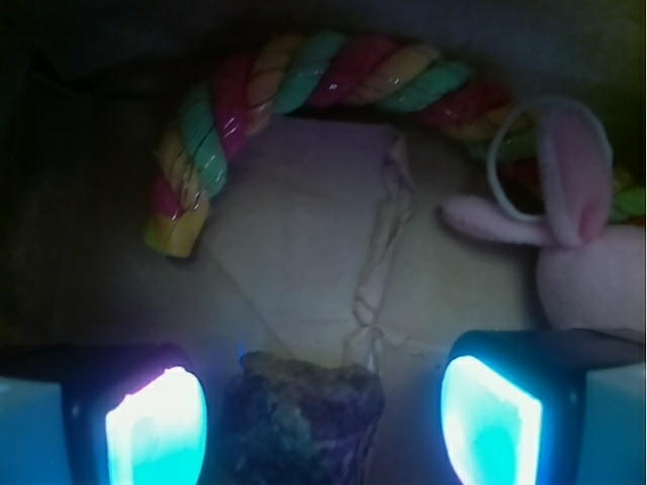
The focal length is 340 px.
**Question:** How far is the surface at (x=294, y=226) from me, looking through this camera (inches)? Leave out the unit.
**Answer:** 4.0

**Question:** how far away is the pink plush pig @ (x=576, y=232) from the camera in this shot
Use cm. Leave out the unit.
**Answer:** 7.7

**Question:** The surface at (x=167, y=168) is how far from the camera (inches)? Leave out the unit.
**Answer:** 3.5

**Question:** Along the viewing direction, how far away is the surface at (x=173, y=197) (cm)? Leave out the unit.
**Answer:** 8.9

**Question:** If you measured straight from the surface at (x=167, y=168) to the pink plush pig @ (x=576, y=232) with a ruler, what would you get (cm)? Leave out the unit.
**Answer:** 10.6

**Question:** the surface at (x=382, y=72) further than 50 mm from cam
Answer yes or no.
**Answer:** yes

